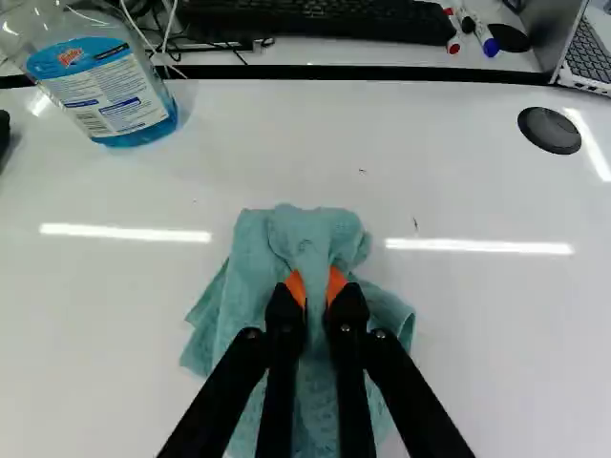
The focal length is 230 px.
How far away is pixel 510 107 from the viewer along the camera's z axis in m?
0.325

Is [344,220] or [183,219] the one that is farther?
[183,219]

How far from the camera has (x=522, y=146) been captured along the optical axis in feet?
0.975

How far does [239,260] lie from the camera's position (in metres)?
0.186

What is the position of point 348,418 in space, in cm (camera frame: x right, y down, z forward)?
(1.3, 6.9, 8.6)

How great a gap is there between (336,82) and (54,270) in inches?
16.31

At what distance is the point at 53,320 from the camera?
0.201 metres

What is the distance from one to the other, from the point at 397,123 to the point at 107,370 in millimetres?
412

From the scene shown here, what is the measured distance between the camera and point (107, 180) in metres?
0.269

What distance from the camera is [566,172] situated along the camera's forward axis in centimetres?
28.1

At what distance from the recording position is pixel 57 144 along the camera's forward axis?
29.1cm

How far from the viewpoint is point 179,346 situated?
0.649 feet

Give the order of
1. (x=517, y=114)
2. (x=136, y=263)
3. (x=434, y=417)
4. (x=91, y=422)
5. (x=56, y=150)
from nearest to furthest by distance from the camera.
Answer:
(x=434, y=417) < (x=91, y=422) < (x=136, y=263) < (x=56, y=150) < (x=517, y=114)

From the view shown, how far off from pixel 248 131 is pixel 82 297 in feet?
0.840

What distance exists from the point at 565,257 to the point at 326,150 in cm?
29.1

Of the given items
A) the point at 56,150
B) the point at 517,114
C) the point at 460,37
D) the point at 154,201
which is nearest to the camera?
the point at 154,201

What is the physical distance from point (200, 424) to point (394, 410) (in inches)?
3.25

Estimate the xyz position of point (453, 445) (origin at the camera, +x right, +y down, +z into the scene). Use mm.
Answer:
(49, 72, 77)

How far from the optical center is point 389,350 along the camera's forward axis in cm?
11.4

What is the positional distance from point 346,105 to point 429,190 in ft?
0.551

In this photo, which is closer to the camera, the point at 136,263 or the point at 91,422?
the point at 91,422

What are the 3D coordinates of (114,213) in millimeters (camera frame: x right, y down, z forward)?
(-224, -28, 252)
